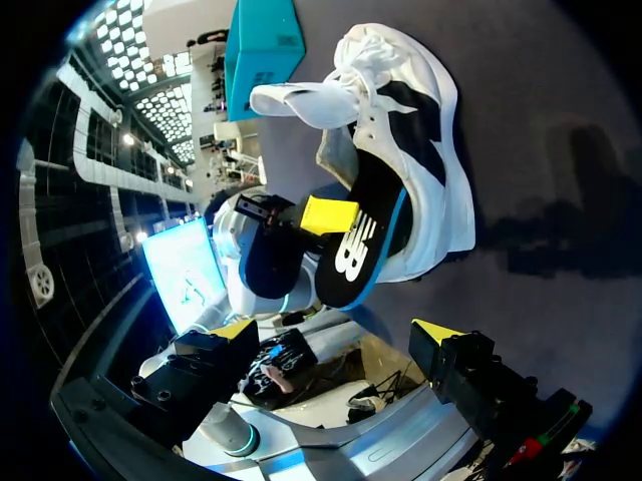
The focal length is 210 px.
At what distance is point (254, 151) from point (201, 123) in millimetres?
4258

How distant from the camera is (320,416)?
2.090 metres

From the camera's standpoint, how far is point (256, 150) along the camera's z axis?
3.102 meters

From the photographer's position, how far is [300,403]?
243.3 centimetres

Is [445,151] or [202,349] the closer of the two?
[202,349]

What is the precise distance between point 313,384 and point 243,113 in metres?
3.129

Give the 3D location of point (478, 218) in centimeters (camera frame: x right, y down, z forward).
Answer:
(14.1, -2.7, 17.2)

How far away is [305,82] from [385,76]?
31.6 centimetres

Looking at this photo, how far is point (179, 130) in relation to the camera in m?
4.698

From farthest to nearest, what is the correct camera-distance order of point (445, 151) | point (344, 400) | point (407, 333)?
point (344, 400), point (407, 333), point (445, 151)

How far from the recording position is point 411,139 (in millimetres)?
129

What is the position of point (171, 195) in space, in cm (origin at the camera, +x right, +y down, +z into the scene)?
(-516.5, -158.7, 502.5)

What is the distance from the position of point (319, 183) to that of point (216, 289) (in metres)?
1.621

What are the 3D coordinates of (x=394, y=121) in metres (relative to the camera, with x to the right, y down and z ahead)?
(0.043, -0.089, 0.128)

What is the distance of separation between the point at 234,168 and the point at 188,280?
425.1cm

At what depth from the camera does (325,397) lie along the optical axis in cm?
248.5

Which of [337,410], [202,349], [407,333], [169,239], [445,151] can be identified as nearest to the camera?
[202,349]

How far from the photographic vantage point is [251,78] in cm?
35.0

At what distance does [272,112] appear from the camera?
5.21 inches

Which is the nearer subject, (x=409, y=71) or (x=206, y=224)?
(x=409, y=71)

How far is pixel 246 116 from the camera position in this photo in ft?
1.821

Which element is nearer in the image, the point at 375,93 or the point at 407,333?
the point at 375,93

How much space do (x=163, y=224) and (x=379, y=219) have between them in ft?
23.915
